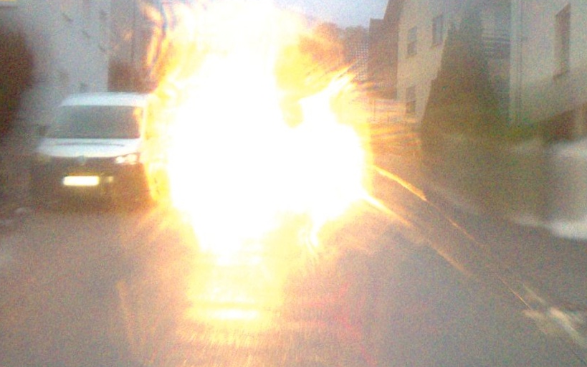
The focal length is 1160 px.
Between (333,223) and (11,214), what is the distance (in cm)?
500

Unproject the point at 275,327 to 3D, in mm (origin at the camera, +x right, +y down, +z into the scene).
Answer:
(-125, 998, 8500)

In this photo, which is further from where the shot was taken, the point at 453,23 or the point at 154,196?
the point at 453,23

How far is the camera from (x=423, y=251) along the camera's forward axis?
1289cm

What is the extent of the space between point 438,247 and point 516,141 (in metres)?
10.7

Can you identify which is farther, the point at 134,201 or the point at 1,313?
the point at 134,201

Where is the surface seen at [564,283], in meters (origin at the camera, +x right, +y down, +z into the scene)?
(2.42, 0.85, 10.26)

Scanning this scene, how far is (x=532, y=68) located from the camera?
27905 mm

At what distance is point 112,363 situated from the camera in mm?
7303

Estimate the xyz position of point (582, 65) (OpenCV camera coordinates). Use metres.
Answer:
(5.57, -2.17, 22.02)

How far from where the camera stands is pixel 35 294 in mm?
10403

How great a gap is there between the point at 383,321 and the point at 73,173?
33.1 ft

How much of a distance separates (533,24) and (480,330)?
20.6 metres

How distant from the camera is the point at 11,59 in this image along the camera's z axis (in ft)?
75.1

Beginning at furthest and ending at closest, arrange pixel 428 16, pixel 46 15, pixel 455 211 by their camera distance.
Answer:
1. pixel 428 16
2. pixel 46 15
3. pixel 455 211

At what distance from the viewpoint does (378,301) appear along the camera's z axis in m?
9.56

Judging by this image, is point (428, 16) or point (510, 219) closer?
point (510, 219)

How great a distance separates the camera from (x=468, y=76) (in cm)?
4430

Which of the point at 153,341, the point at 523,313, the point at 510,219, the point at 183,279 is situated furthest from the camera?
the point at 510,219

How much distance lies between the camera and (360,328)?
8334 millimetres

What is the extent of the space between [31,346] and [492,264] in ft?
18.0

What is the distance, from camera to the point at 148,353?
7521mm

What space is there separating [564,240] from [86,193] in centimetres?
772
